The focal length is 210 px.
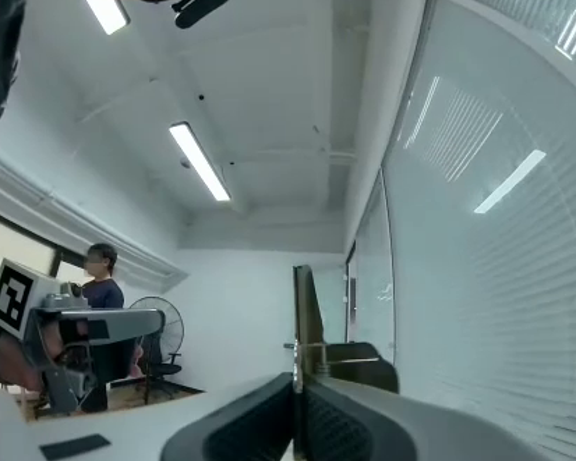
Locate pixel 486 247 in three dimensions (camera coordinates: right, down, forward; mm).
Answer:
(491, 18, 409)

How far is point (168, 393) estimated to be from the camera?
213.8 cm

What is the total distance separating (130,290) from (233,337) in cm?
166.7

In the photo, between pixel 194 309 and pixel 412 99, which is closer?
pixel 412 99

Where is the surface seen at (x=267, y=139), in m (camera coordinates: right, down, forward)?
(-0.247, -1.085, 2.491)

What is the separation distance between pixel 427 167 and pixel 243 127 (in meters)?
2.11

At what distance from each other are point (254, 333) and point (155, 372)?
1.52 metres

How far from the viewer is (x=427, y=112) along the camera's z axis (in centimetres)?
72.2

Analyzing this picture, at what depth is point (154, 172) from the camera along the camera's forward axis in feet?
9.39

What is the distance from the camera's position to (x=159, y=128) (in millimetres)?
2255

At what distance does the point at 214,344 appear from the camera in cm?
267.2

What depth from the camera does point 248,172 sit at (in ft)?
9.83

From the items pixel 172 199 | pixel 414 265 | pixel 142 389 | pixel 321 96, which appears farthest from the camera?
pixel 172 199

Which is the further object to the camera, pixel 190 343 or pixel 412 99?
pixel 190 343

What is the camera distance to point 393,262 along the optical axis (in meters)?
1.07

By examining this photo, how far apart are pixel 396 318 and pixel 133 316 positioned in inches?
43.51

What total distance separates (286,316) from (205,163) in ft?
7.04

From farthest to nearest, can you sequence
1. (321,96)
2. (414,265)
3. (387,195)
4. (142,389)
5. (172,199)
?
(172,199) > (142,389) > (321,96) > (387,195) > (414,265)

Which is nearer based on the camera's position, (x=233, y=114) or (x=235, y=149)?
(x=233, y=114)

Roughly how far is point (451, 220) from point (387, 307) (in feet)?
2.29

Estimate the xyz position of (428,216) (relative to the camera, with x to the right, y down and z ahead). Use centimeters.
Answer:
(54.1, -7.2, 73.4)

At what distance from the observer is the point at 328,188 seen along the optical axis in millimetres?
2935

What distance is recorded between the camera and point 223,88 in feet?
6.32
